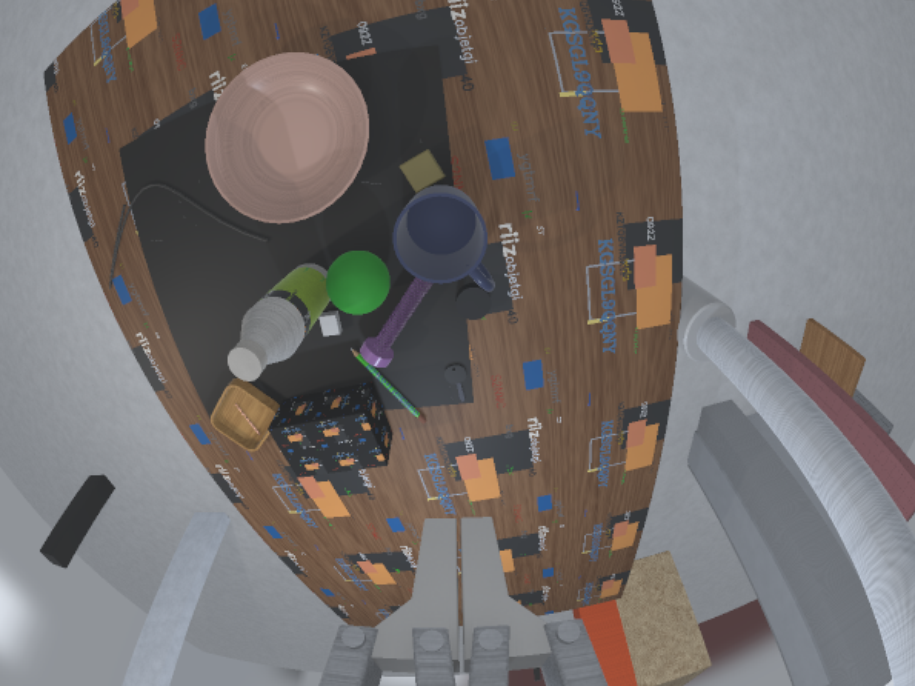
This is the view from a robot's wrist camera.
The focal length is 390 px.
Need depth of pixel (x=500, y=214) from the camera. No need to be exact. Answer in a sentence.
The picture puts pixel (x=500, y=214) at a depth of 38 cm.

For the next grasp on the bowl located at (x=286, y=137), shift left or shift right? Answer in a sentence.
In this image, the bowl sits on the gripper's left.

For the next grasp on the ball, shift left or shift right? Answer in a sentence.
With the gripper as reference, the ball sits to the left.

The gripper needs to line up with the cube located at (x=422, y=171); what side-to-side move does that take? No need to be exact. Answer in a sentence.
With respect to the gripper tips, the lateral displacement of the cube located at (x=422, y=171) is 3 cm to the left.

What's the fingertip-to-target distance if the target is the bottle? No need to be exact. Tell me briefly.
Distance from the fingertips to the bottle: 26 cm.

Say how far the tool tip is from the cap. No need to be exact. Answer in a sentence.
Right now, the cap is 34 cm from the gripper tips.

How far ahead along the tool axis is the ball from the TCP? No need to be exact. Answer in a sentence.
The forward distance from the fingertips along the gripper's pointing direction to the ball is 29 cm.

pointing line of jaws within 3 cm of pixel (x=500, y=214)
no

